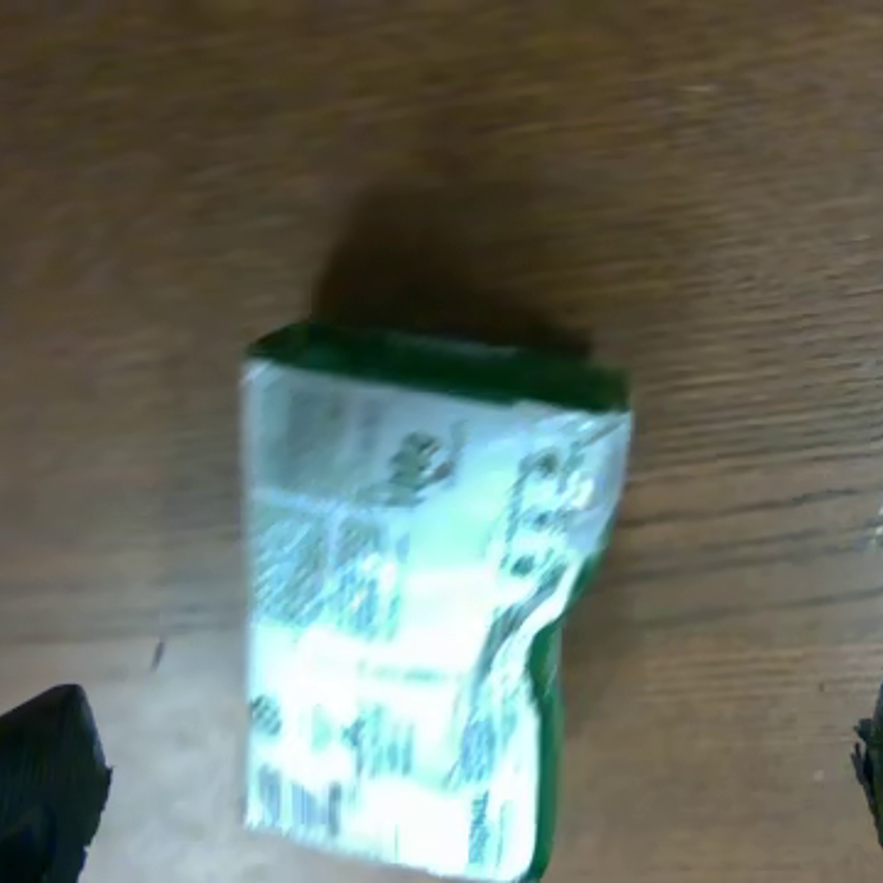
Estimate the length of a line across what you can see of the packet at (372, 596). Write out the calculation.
Actual size ≈ 4.7 cm
Edges: (251, 580), (562, 622)
Size in pixels = sqrt((562 - 251)^2 + (622 - 580)^2) = 314 px
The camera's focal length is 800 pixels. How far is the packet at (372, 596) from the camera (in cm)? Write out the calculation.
Distance from the camera = focal length * actual size / size in pixels = 800 * 4.7 / 314 = 12.0 cm
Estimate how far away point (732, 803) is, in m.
0.163
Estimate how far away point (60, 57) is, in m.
0.125
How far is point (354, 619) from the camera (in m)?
0.119
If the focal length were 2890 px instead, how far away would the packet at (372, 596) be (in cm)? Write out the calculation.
Distance from the camera = focal length * actual size / size in pixels = 2890 * 4.7 / 314 = 43.3 cm
